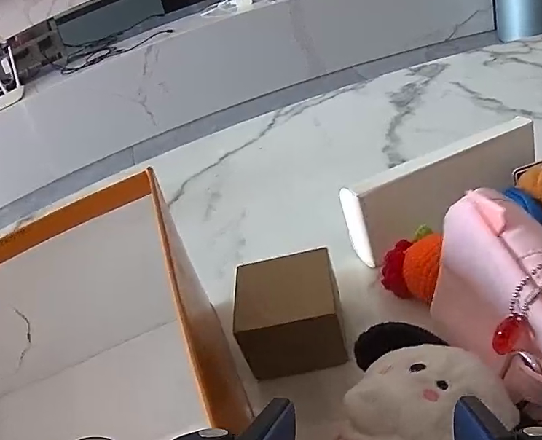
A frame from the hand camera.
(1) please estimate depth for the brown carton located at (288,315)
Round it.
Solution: The z-distance from the camera to the brown carton located at (288,315) is 30 cm.
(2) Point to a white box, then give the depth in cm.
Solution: (441,187), 37 cm
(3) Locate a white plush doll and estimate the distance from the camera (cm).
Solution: (412,435), 20 cm
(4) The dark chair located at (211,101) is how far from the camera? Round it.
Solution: I'd need a view that shows the dark chair, and this one doesn't.
